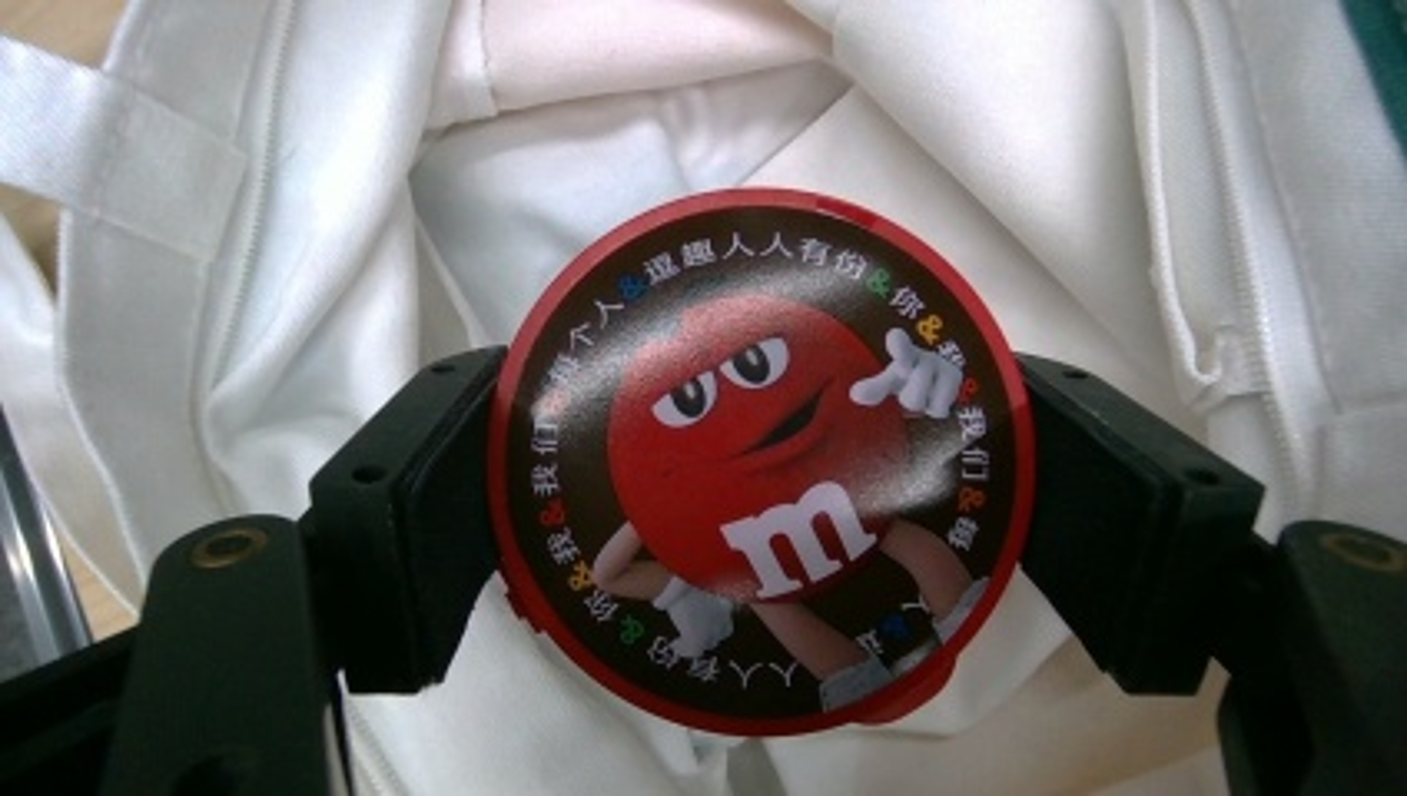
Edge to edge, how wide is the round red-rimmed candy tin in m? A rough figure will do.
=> 0.06
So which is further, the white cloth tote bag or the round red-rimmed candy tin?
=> white cloth tote bag
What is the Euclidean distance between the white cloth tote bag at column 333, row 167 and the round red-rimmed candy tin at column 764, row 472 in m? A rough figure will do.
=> 0.13
